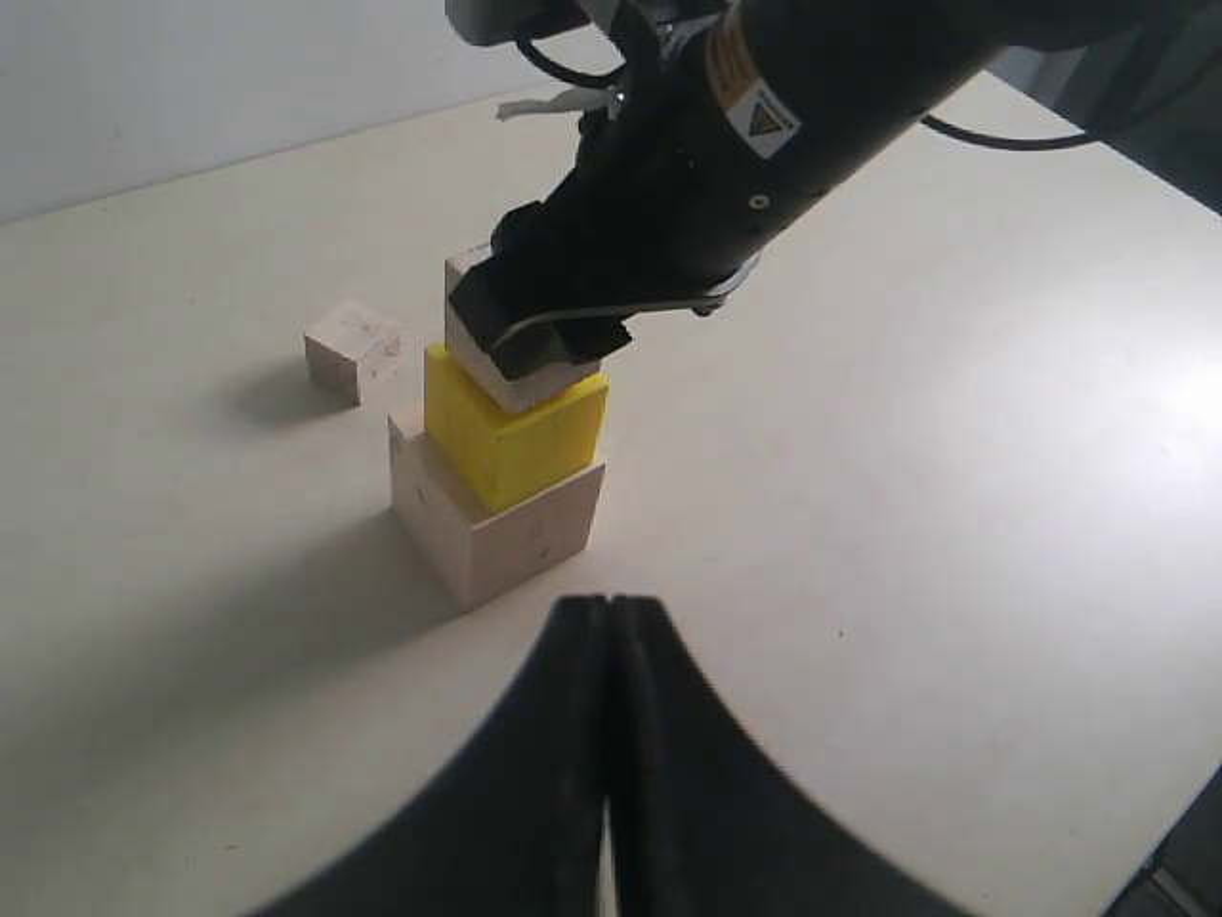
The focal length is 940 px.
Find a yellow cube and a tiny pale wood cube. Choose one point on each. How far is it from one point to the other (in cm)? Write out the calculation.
Yellow cube: pixel (510, 457), depth: about 41.1 cm
Tiny pale wood cube: pixel (354, 348), depth: about 54.8 cm
Difference across the image: about 12.0 cm
Depth difference = 54.8 - 41.1 = 13.7 cm
Distance = sqrt(difference across the image^2 + depth difference^2) = sqrt(12.0^2 + 13.7^2) = 18.2 cm
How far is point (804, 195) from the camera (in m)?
0.293
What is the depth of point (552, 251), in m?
0.329
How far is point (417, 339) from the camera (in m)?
0.612
